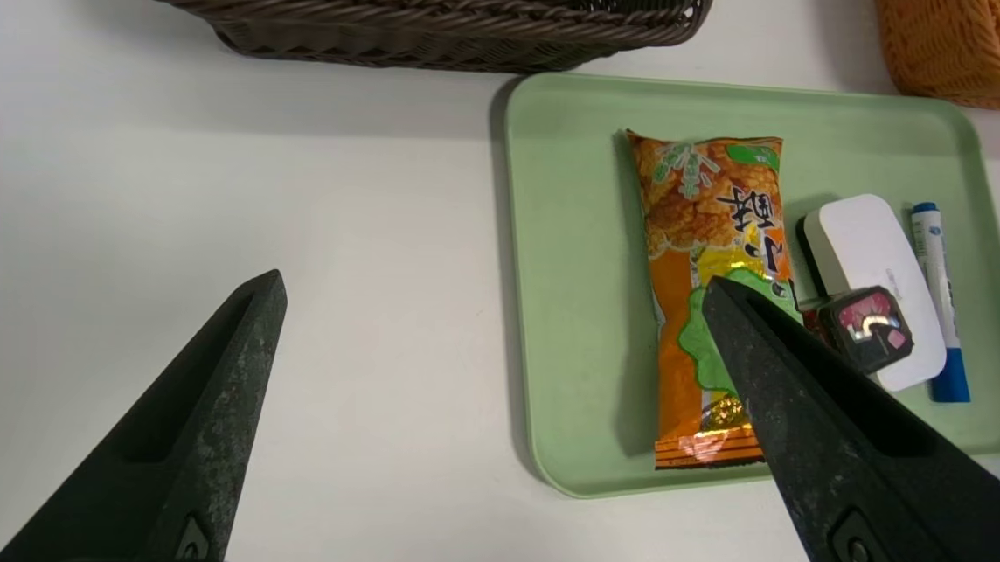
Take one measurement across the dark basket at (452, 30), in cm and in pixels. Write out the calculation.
True size ≈ 25.2 cm
Opposite edges: (216, 31), (696, 31)
Size in pixels = 696 - 216 = 480 px
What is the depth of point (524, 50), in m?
0.327
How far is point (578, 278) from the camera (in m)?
0.357
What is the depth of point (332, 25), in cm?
26.3
